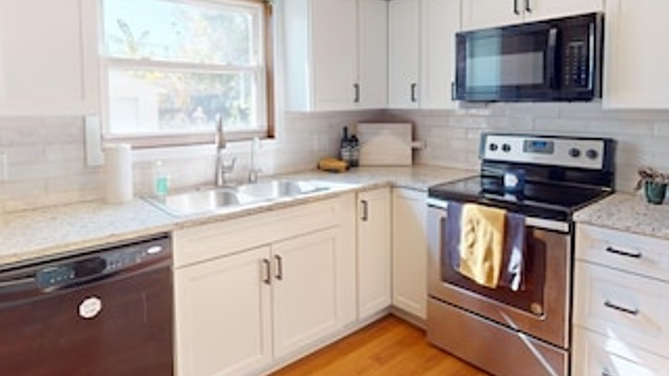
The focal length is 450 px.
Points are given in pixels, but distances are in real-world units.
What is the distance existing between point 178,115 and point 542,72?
76.5 inches

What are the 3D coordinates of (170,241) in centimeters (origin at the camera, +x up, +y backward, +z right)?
(-19, -186, -64)

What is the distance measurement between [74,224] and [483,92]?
6.64ft

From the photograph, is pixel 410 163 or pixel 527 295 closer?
pixel 527 295

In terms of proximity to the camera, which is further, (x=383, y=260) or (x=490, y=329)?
(x=383, y=260)

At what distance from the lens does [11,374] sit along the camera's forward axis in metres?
1.59

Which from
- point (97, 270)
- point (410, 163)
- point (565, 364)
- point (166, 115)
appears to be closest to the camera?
point (97, 270)

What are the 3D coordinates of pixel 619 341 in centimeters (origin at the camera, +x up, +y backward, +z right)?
(-59, -186, 114)

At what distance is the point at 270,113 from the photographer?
2893 mm

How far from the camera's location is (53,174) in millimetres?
2108

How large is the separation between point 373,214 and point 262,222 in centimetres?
75

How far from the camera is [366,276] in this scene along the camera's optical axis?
2.67m

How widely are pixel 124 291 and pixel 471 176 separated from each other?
1.95m

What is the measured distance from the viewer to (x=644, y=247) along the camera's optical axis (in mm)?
1720

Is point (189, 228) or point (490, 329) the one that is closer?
point (189, 228)

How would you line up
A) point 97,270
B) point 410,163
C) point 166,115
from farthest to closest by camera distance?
point 410,163
point 166,115
point 97,270

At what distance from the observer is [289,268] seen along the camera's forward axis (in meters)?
2.28

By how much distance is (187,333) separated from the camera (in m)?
1.98

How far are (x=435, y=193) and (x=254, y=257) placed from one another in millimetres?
967

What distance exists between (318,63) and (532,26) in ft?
3.98

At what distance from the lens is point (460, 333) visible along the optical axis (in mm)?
2389

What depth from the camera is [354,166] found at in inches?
125

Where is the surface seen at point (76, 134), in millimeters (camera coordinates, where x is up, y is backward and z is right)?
(267, -2143, -1197)
